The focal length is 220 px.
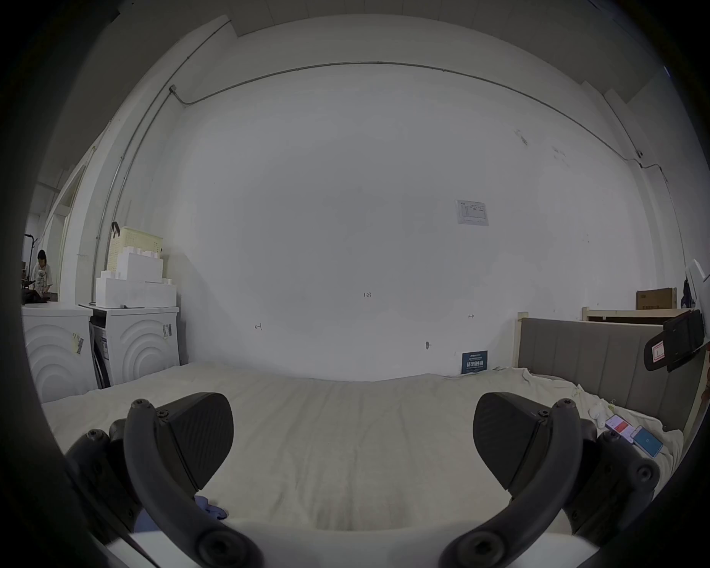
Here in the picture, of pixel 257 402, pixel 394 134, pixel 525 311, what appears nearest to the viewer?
pixel 257 402

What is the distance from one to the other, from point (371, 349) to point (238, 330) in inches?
32.00

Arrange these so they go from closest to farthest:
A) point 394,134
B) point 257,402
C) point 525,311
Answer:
point 257,402
point 525,311
point 394,134

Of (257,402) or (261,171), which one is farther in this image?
(261,171)

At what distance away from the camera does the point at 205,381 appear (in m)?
0.81

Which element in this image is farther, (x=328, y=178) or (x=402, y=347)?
(x=328, y=178)

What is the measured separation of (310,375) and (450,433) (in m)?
0.83

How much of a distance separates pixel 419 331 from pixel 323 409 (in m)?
0.67

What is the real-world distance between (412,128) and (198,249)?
1.75 meters

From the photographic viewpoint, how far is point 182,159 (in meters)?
1.35

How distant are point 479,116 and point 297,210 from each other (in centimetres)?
169.2

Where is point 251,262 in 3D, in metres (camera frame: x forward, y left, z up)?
(1.224, 0.633, 0.134)

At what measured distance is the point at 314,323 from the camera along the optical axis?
117.2 cm

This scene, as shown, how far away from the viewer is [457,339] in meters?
1.13

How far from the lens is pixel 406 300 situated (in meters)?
1.16

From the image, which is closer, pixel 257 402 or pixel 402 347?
pixel 257 402

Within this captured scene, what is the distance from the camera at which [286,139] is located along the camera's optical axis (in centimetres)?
129.4

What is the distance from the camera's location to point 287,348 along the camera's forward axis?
3.825 ft

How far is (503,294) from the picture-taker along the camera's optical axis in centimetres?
113.4

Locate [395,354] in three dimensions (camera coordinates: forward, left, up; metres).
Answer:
(1.135, -0.224, -0.389)

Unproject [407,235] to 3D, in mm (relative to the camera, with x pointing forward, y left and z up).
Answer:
(1193, -302, 276)

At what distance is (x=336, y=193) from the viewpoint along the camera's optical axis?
1234 millimetres

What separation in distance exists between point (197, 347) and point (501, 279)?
2.05 metres
